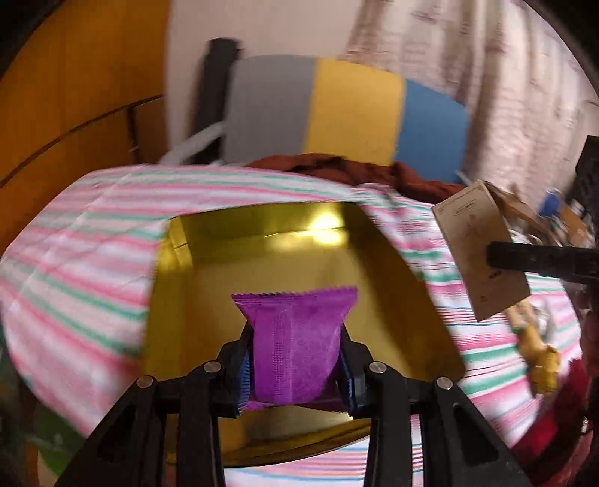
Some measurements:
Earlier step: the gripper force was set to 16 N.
What's the 3D distance the purple crinkle-edged foil snack packet seen at (x=295, y=344) to the shiny gold open-topped box seen at (x=404, y=299) in centimeters? No need to be exact.
20 centimetres
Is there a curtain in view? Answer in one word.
Yes
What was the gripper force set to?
The gripper force was set to 16 N.
farther from camera: point (x=293, y=114) than point (x=379, y=237)? Answer yes or no.
yes
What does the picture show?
A black gripper holds a purple packet over a shiny gold open container on a striped cloth, with another gripper holding a brown item at the right.
Give the depth of the shiny gold open-topped box seen at (x=404, y=299) relative to the camera. [centimeters] No need to be exact.
25 centimetres
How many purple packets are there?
One purple packet
Depth to the purple crinkle-edged foil snack packet seen at (x=295, y=344), please. [centimeters] No need to be exact.
9 centimetres
